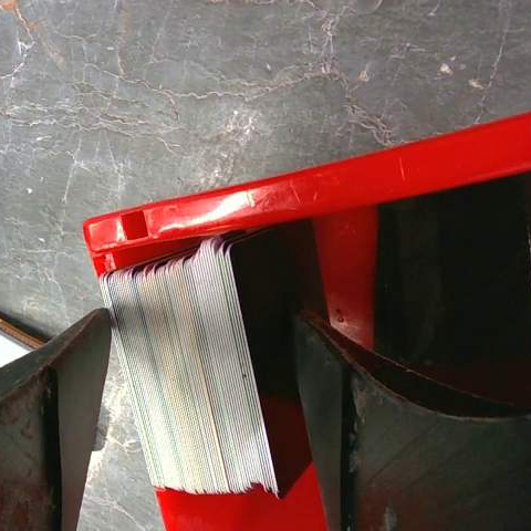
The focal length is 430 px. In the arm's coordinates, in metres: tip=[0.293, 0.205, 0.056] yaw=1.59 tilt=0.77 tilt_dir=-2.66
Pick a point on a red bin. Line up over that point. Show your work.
Red bin: at (240, 205)
Going straight down, the gripper lands at: (198, 318)
Error right in the image ≈ 0.026 m
Error up in the image ≈ 0.042 m
Image right, in the arm's axes = (cos(yaw), sin(yaw)) = (cos(1.59), sin(1.59)) = (-0.019, 1.000)
Image up, in the arm's axes = (-sin(yaw), cos(yaw)) = (-1.000, -0.019)
Move = error right × image right + error up × image up = 0.026 × (-0.019, 1.000) + 0.042 × (-1.000, -0.019) = (-0.042, 0.025) m
New position = tip + move = (0.293, 0.205) + (-0.042, 0.025) = (0.251, 0.230) m
Distance to move = √((-0.042)² + 0.025²) = 0.049 m
Lined up already (within 0.02 m)? 0.049 ≥ 0.02, so no
